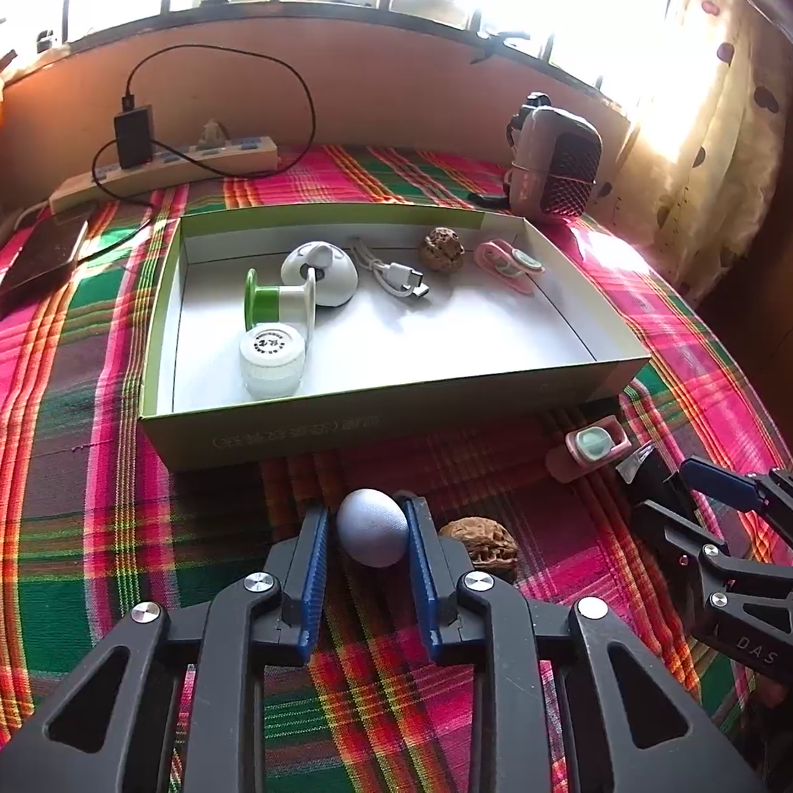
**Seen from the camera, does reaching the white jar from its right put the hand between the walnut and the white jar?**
Yes

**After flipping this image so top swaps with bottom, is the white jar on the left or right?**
Left

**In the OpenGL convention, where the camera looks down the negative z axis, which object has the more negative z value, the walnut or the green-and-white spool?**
The green-and-white spool

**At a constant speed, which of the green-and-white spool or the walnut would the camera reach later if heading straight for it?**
The green-and-white spool

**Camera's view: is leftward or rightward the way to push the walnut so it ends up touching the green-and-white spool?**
Leftward

